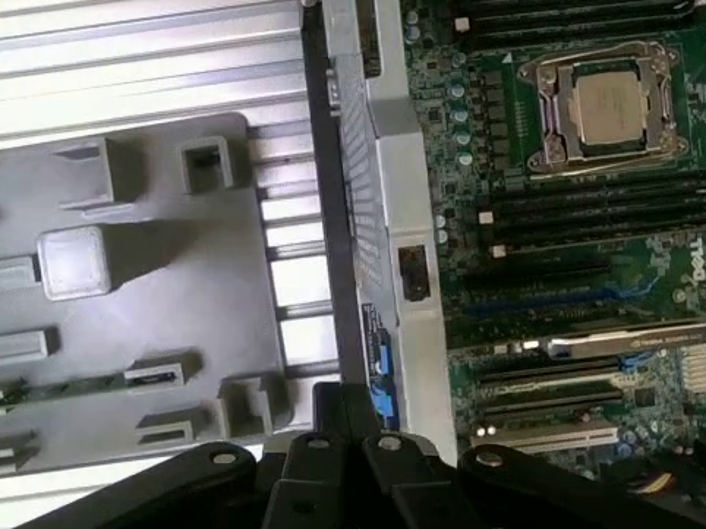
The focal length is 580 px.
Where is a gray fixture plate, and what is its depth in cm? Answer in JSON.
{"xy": [199, 305], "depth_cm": 37.2}
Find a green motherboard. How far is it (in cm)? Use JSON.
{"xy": [589, 98], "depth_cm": 34.8}
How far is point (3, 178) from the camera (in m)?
0.37
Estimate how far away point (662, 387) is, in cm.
35.9
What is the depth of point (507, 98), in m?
0.36
